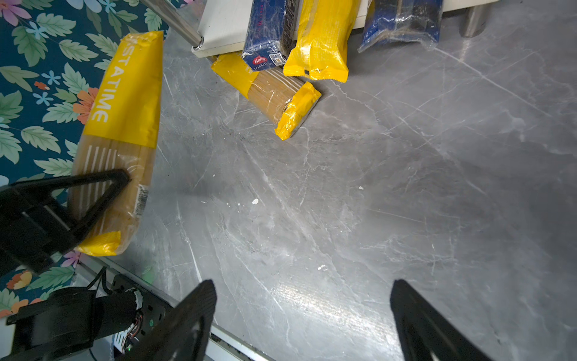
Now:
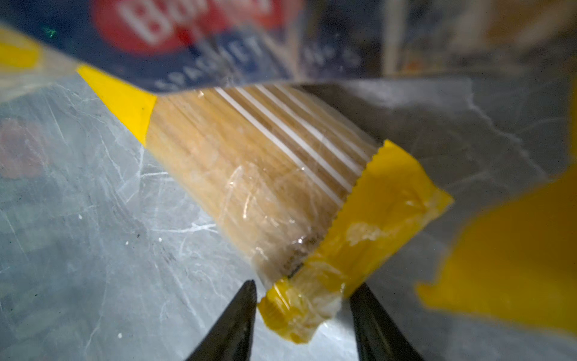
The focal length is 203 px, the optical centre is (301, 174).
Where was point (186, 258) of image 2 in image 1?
[249, 136]
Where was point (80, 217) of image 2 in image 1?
[203, 134]
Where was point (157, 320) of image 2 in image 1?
[232, 162]
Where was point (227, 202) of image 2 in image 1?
[270, 99]
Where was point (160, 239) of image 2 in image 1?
[239, 133]
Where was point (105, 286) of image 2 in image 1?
[210, 158]
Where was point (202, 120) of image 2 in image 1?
[266, 81]
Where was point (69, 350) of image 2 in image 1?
[185, 191]
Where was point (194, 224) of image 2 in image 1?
[254, 124]
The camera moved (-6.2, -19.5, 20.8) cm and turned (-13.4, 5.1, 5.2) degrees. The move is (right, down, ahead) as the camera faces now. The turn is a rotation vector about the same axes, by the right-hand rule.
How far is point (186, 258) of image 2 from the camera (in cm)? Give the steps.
Match in image 1: (249, 136)
Lens distortion: small
Without the rotation = (249, 136) rotated by (13.4, -5.1, -5.2) degrees = (219, 88)
Shift in y = 88 - 258 = -170 px
Pixels from centre = 88 - 174 = -86 px
Depth = (focal length * move down - pixels from centre * move ahead) / shift = (203 * (-19.5) - (-86) * 20.8) / (-170) = (-3958.5 - (-1788.8)) / (-170) = -2169.7 / (-170) = 12.8 cm
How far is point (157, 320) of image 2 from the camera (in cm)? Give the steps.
Match in image 1: (232, 162)
Lens distortion: small, but non-square pixels can throw off triangulation
Depth by eye: about 14.9 cm
